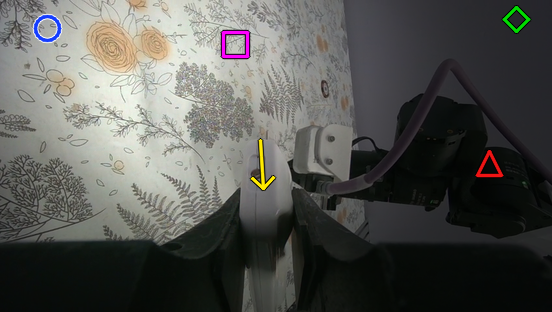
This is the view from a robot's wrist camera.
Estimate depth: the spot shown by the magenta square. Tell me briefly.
About 35.5 cm.
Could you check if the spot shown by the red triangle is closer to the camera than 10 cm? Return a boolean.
false
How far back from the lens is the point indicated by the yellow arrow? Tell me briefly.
Maybe 10.6 cm.
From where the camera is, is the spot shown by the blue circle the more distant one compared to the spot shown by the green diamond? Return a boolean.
false
